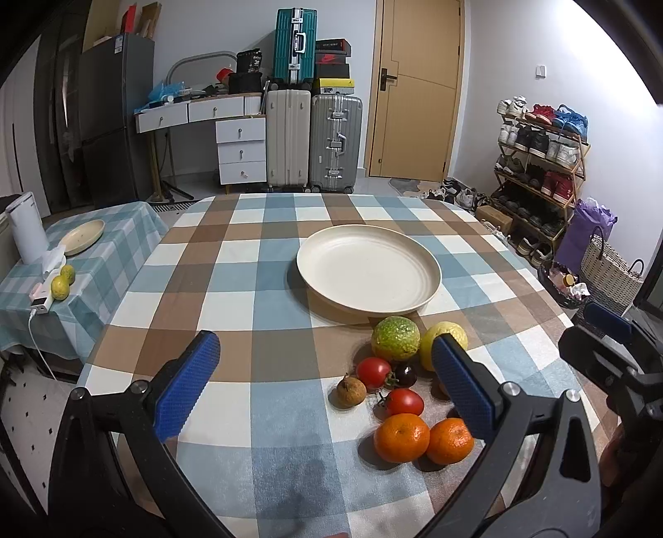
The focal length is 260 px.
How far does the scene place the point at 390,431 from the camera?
15.0 centimetres

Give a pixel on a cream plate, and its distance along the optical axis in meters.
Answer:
[369,269], 0.360 meters

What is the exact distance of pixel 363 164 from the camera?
90.04 inches

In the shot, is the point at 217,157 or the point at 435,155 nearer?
the point at 217,157

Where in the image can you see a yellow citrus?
[448,333]

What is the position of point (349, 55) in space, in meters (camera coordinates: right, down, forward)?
(0.185, -1.564, 1.490)

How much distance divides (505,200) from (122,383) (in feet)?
6.614

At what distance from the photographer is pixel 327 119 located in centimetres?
152.9

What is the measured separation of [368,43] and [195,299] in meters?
2.378

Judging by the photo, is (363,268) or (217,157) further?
(217,157)

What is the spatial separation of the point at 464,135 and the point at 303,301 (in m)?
2.655

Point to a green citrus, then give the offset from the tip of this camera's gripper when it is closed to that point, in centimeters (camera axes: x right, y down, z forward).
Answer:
(395, 338), offset (6.2, 3.6, 8.1)

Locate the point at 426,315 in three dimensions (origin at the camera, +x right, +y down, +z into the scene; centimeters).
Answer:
(12.6, 7.0, 29.4)

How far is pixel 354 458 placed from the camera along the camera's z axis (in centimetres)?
15.6

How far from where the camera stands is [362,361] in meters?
0.216

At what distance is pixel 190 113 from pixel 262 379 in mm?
1782

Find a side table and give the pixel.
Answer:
[104, 265]

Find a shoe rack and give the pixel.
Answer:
[539, 174]

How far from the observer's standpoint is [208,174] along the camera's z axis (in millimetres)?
2029

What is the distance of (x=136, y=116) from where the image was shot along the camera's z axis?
122.7cm

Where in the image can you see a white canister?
(26, 234)

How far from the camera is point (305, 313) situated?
290mm

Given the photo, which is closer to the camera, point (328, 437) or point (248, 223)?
point (328, 437)
